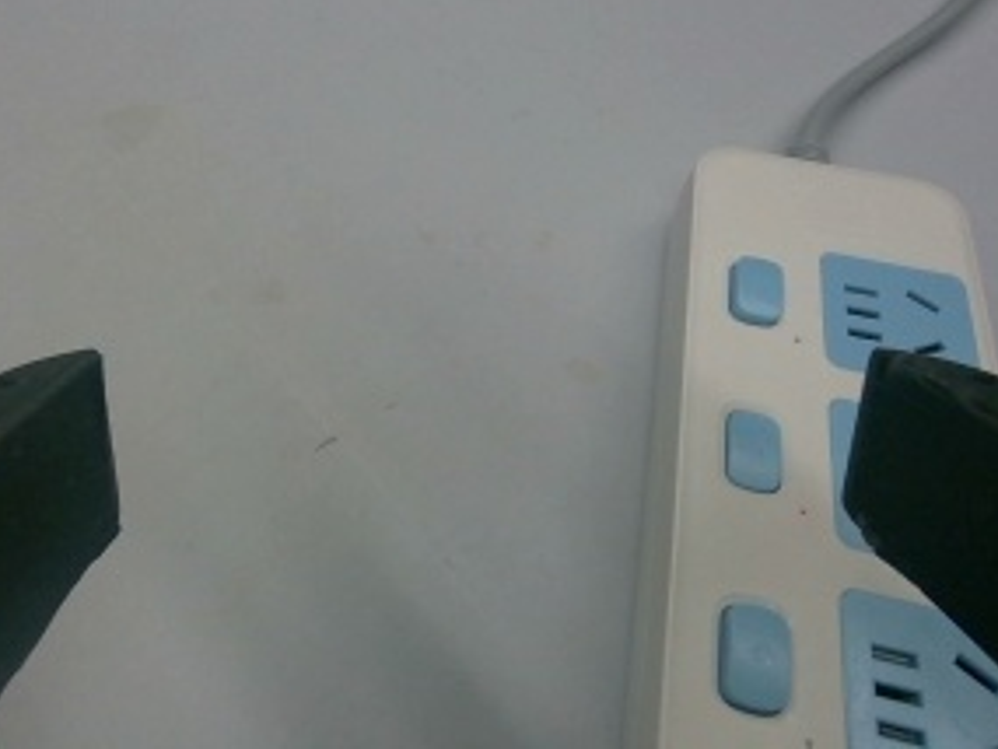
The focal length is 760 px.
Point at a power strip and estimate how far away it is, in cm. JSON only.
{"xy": [803, 652], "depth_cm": 13.9}
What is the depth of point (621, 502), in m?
0.186
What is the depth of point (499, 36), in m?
0.284
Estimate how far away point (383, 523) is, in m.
0.182
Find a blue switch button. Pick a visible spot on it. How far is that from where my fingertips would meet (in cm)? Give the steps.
Where the fingertips would meet: at (472, 372), depth: about 11.2 cm
Blue switch button: at (754, 652), depth: about 13.8 cm
Forward = object depth - fingertip depth = 13.8 - 11.2 = 2.6 cm
Right of the fingertips: about 5.4 cm
Down from the fingertips: about 5.3 cm
Straight-line distance = sqrt(forward^2 + right^2 + down^2) = sqrt(2.6^2 + 5.4^2 + 5.3^2) = 8.0 cm
